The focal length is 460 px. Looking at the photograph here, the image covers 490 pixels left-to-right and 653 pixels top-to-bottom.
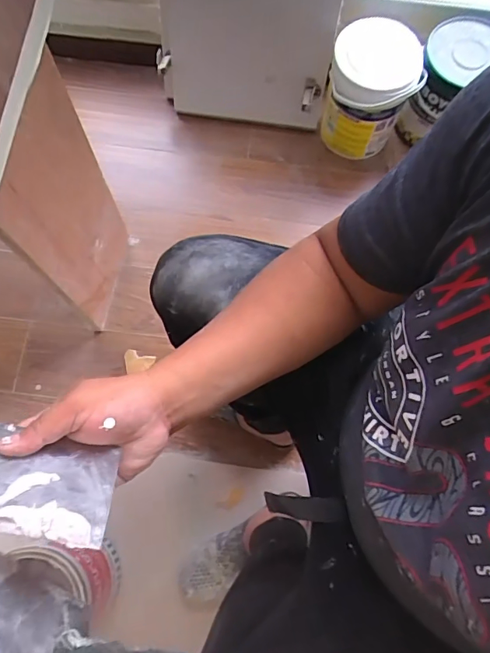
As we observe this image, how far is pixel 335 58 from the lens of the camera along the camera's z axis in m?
0.880

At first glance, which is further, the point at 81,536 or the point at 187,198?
the point at 187,198

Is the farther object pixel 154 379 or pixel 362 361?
pixel 362 361

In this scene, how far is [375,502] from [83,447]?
235 mm

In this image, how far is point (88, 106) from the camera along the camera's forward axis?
1089 millimetres

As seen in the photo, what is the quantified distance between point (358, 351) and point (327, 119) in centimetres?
63.2

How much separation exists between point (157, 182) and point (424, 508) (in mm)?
894

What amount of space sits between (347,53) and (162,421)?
83.2 centimetres

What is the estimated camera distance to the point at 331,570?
0.461 m

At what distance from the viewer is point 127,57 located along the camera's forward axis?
1091mm

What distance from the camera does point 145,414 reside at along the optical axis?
1.203ft

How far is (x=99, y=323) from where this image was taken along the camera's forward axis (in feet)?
3.070

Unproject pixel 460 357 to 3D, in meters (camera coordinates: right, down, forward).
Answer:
(0.137, 0.019, 0.290)

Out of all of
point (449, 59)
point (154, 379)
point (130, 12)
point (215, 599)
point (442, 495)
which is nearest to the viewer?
point (442, 495)

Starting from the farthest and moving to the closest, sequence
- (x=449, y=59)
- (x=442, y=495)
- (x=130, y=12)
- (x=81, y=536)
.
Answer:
(x=130, y=12) > (x=449, y=59) > (x=442, y=495) > (x=81, y=536)

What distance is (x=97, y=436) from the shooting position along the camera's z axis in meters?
0.354

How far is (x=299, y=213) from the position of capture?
0.991 m

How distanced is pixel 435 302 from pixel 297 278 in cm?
14.6

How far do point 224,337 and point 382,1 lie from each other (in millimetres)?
829

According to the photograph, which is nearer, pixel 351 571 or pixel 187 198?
pixel 351 571

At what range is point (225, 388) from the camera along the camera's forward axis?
0.403 m

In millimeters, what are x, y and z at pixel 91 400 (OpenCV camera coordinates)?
(-117, 56, 347)

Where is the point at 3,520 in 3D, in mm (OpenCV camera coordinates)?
(-154, 124, 292)
